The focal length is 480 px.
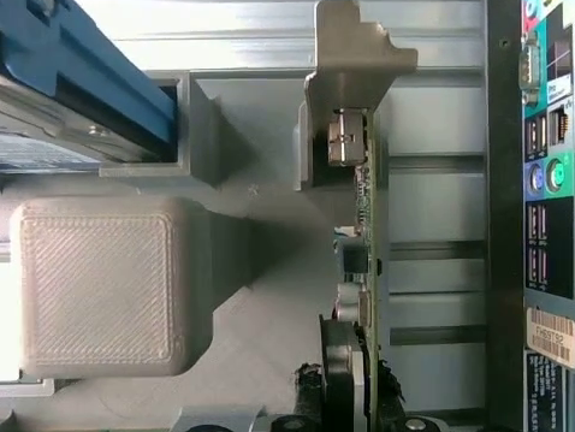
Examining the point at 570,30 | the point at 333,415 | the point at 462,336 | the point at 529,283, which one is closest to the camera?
the point at 333,415

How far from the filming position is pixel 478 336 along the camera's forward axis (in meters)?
0.21

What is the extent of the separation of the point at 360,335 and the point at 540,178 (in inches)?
4.02

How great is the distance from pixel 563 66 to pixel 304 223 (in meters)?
0.12

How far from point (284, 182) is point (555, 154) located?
0.368 ft

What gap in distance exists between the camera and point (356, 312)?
147mm

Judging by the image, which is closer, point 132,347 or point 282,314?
point 132,347

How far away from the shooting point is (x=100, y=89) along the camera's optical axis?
0.405ft

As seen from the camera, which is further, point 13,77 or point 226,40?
point 226,40

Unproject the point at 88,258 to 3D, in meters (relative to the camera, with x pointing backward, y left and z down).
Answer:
(-0.075, 0.031, 0.007)

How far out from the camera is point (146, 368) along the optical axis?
76mm

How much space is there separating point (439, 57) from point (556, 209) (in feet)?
0.30

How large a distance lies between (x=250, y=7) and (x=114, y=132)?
0.12 metres

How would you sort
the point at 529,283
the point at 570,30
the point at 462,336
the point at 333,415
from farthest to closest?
the point at 462,336, the point at 529,283, the point at 570,30, the point at 333,415

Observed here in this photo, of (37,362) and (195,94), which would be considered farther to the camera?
(195,94)

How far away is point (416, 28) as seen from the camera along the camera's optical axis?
0.22 m

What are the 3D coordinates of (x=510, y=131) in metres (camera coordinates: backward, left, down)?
(-0.198, -0.096, -0.036)

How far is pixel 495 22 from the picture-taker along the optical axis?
202 millimetres

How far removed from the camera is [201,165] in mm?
195

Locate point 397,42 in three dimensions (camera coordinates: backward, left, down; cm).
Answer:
(-22.1, -5.1, -8.0)

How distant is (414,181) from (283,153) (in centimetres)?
6.2

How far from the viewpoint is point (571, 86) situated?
16.3cm

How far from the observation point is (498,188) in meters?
0.20
